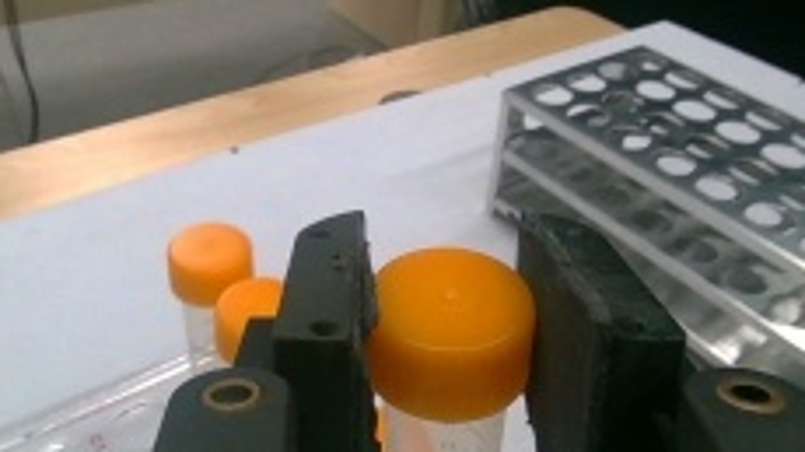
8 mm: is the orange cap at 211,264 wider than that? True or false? true
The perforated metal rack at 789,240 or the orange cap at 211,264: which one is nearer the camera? orange cap
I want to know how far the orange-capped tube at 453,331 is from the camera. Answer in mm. 93
